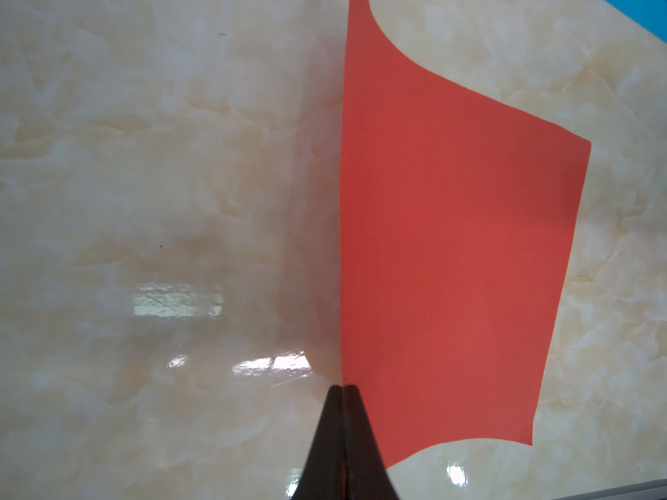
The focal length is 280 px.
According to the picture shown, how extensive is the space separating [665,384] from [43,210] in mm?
407

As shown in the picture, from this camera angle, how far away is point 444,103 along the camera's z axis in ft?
0.502

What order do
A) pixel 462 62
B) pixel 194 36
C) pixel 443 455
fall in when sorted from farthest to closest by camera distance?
pixel 443 455
pixel 462 62
pixel 194 36

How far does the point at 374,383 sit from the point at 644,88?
258mm

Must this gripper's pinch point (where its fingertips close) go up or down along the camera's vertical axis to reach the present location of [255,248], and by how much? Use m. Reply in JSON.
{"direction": "up", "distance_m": 0.049}

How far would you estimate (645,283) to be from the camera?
0.195 m

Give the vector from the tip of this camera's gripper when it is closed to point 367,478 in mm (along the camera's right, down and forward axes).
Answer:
(3, -3, -36)

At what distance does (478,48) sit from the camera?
15.4 centimetres

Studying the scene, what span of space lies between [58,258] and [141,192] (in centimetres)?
4.2

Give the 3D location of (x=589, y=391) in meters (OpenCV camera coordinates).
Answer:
(0.183, 0.095, 0.194)

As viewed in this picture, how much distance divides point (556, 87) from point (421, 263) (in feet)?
0.445

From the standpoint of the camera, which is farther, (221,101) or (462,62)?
(462,62)

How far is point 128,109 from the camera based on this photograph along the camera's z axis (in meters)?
0.125

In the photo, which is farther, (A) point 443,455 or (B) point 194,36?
(A) point 443,455

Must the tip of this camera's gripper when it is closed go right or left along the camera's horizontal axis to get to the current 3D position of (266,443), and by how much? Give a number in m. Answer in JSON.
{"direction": "left", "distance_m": 0.039}

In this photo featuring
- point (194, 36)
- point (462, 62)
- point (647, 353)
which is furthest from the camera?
point (647, 353)

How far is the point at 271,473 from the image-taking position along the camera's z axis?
0.152 m

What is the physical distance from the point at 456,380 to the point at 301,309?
105mm

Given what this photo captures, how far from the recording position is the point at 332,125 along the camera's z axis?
0.142 m

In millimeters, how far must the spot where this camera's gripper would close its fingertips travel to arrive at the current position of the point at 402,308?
73

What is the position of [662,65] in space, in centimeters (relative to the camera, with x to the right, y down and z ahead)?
(22.8, -12.0, 18.1)

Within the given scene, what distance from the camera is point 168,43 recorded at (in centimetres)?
12.6

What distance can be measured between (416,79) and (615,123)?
0.147 metres

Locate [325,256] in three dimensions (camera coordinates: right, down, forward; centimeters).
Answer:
(-0.4, 0.3, 14.7)

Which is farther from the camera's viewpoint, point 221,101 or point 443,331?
point 443,331

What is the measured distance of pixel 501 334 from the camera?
0.174 m

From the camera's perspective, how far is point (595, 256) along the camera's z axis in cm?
18.4
